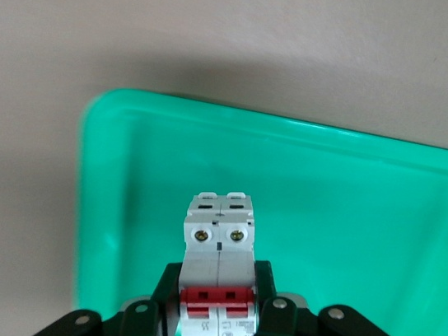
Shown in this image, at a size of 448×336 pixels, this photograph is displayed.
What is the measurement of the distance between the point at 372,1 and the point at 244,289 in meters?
0.212

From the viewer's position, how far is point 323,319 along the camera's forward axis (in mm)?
106

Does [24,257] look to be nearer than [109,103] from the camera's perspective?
No

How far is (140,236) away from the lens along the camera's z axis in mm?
294

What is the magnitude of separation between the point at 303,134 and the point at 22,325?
13.56 inches

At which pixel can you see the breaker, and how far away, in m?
(219, 281), 0.145 m

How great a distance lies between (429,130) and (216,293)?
212 mm

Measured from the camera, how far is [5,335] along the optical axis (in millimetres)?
346

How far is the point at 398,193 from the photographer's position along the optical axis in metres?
0.260

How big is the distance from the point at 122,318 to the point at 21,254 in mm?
255

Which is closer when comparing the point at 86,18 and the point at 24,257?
the point at 86,18

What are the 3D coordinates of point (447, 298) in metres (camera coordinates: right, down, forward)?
(0.189, 0.110, 0.259)

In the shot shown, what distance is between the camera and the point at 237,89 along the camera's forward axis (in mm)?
246

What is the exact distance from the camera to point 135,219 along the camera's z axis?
0.289m

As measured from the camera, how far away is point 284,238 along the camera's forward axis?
0.927ft

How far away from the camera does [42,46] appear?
0.249 metres

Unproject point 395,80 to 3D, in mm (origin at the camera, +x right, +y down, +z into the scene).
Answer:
(130, -67, 233)

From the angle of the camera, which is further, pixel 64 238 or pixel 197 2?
pixel 64 238
